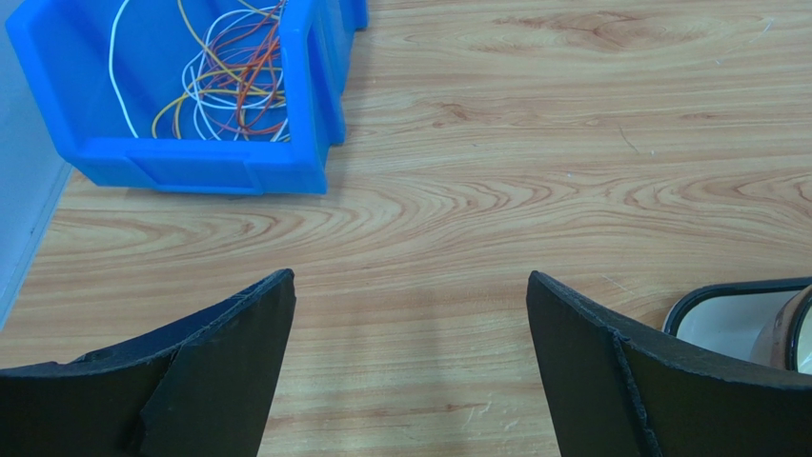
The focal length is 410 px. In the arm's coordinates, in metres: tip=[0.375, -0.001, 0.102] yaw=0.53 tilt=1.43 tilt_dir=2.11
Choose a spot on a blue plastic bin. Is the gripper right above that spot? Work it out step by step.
Blue plastic bin: at (57, 29)
Spot straight below the gripper: (419, 353)
Offset right in the picture ≈ -0.192 m
Offset up in the picture ≈ 0.146 m
Picture right, in the arm's axes = (cos(yaw), sin(yaw)) = (cos(0.53), sin(0.53)) = (0.863, 0.506)
Picture up, in the arm's axes = (-sin(yaw), cos(yaw)) = (-0.506, 0.863)
Move = offset right * picture right + offset up * picture up = -0.192 * (0.863, 0.506) + 0.146 * (-0.506, 0.863) = (-0.240, 0.029) m
Target = tip + move = (0.375, -0.001) + (-0.240, 0.029) = (0.135, 0.028) m
Distance to move = sqrt((-0.240)^2 + 0.029^2) = 0.242 m
Lined up (within 0.02 m)? 0.242 >= 0.02, so no
